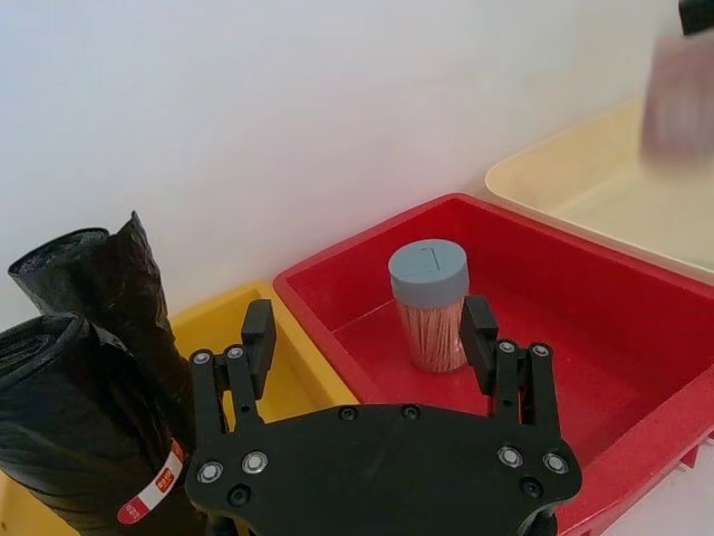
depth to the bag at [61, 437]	14 centimetres
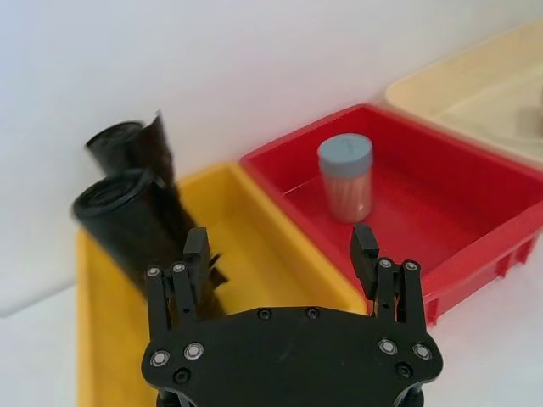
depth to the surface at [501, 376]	23 centimetres
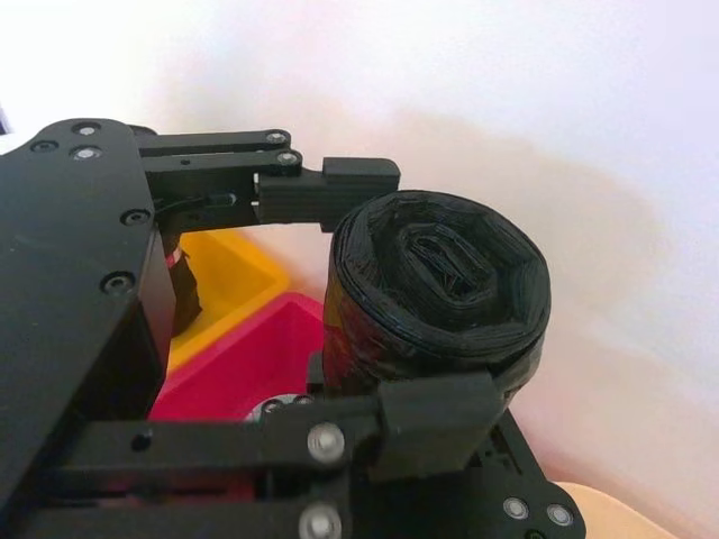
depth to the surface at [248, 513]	6 centimetres
